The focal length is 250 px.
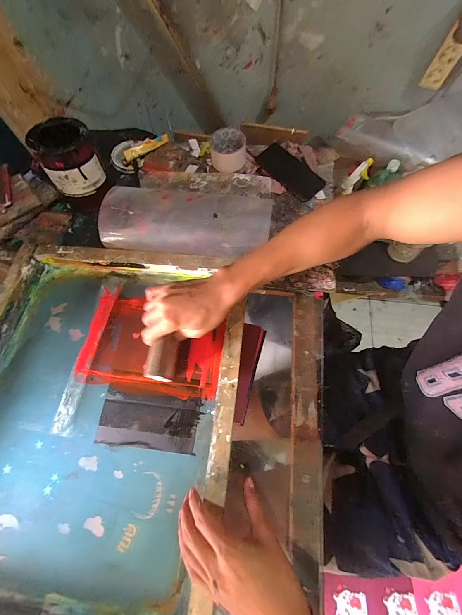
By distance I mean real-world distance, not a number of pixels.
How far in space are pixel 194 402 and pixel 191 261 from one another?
247 millimetres

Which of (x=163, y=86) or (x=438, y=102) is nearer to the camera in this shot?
(x=438, y=102)

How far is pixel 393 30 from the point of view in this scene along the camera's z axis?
0.572 meters

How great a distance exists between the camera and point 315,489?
1.221ft

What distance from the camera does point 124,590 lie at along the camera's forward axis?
0.325 m

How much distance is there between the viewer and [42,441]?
399mm

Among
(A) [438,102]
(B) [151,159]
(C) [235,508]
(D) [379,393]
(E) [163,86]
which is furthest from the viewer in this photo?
(E) [163,86]

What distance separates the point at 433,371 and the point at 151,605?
442 mm

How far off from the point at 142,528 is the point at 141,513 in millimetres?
17

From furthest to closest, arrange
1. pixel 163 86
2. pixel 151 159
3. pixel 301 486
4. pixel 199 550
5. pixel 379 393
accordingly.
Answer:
1. pixel 163 86
2. pixel 151 159
3. pixel 379 393
4. pixel 301 486
5. pixel 199 550

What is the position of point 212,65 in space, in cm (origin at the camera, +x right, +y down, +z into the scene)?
(-5.5, -70.8, 73.9)

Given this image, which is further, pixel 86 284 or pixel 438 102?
pixel 438 102

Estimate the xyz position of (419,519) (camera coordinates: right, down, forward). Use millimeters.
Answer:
(270, 304, 363)

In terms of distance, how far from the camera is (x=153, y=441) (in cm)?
39.2

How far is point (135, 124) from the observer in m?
0.979

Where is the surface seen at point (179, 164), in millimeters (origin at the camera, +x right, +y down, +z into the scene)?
(-127, -353, 624)

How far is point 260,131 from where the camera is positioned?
0.612m

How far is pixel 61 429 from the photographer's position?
39.7 cm

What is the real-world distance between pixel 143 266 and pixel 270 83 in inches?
30.43

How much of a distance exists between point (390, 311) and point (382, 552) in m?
0.939

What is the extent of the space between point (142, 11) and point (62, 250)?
654mm

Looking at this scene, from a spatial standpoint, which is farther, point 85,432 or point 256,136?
point 256,136

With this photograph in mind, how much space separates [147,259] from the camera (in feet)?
1.567
